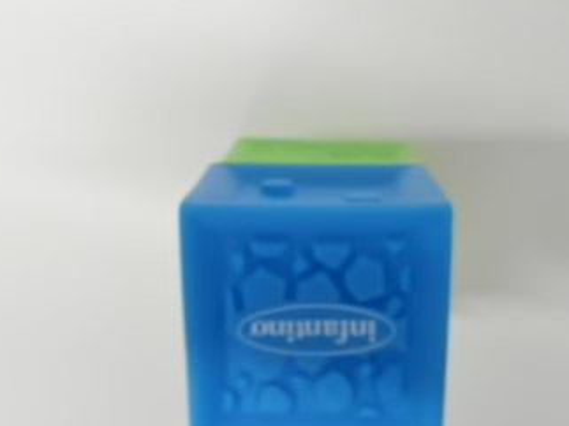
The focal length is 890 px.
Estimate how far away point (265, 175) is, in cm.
21.0
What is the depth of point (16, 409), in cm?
29.9
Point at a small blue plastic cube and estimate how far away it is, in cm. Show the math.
Position in the image: (314, 264)
Edges: (185, 306), (448, 306)
Size in pixels = 448 - 185 = 263 px
True size: about 5.2 cm
Distance = focal length * true size / size in pixels = 890 * 5.2 / 263 = 17.6 cm
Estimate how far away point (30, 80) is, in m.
0.268
